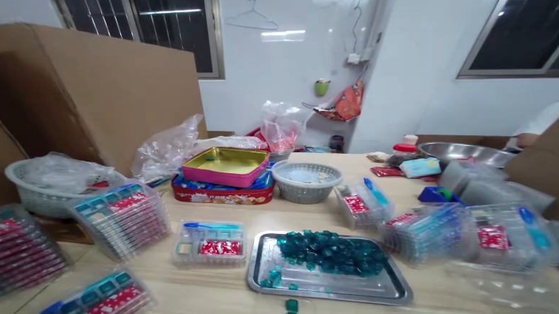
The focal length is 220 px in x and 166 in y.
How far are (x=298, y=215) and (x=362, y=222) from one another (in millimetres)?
190

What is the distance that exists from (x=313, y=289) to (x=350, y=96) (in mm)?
1766

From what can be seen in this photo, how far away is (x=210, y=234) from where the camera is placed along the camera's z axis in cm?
44.1

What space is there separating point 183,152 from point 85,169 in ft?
1.120

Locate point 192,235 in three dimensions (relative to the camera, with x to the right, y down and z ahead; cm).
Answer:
(-18.6, 22.1, 42.9)

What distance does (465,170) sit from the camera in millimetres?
851

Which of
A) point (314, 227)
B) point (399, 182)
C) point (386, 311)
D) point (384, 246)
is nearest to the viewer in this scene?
point (386, 311)

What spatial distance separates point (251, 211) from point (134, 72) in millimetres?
1101

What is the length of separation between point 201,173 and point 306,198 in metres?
0.354

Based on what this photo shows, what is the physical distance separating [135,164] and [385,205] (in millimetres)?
781

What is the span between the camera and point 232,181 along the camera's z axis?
2.150ft

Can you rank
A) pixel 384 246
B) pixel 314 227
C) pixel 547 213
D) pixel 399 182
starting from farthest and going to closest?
pixel 399 182, pixel 547 213, pixel 314 227, pixel 384 246

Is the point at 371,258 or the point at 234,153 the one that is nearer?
the point at 371,258

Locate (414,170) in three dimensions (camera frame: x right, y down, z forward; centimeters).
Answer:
(53.9, 8.1, 97.6)

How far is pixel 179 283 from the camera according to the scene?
0.378 meters

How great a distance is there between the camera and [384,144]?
6.952ft

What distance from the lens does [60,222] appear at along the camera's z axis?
0.483 meters

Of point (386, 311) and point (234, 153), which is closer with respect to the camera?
point (386, 311)

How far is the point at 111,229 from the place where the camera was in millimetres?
387

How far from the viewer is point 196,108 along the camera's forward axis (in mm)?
1161

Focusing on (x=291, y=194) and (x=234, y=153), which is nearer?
(x=291, y=194)

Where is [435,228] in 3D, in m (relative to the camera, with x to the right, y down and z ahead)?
(0.323, 0.200, 0.480)

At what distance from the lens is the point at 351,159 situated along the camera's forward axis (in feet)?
4.033
